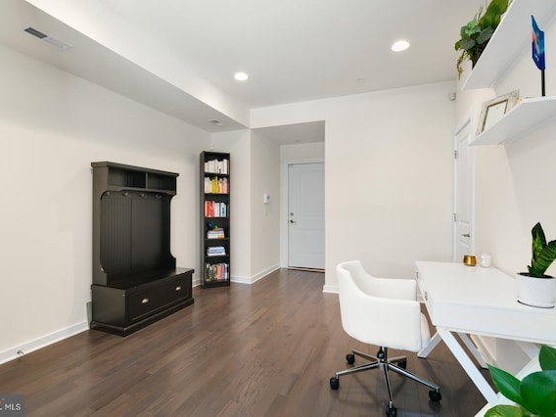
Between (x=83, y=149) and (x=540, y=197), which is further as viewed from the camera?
(x=83, y=149)

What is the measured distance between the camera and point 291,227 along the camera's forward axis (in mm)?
6045

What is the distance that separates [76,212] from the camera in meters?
2.86

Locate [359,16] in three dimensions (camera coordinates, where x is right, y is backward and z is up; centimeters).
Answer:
(68, -249, 160)

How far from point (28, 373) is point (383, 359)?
8.35ft

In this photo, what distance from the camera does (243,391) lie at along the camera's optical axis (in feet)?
6.44

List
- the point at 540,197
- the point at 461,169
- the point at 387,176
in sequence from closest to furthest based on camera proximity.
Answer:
1. the point at 540,197
2. the point at 461,169
3. the point at 387,176

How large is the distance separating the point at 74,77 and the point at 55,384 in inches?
104

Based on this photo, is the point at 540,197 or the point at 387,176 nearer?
the point at 540,197

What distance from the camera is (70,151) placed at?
2.80 m

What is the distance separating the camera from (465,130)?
319 cm

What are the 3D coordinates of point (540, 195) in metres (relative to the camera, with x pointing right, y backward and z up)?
(1.36, -1.58, 0.07)

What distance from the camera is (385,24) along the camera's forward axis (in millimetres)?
2606

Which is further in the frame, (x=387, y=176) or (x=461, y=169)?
(x=387, y=176)

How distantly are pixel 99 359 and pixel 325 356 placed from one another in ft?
5.96

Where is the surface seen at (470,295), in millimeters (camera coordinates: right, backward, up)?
(979, -1540, -441)

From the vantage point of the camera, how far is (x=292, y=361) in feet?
7.73

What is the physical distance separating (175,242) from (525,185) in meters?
3.80

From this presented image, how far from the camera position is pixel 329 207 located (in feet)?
14.2

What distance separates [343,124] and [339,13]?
1.92m

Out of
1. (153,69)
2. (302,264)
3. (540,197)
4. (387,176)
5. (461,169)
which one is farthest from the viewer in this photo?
(302,264)

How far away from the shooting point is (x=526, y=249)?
1757 mm

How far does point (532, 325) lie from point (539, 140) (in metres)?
0.95
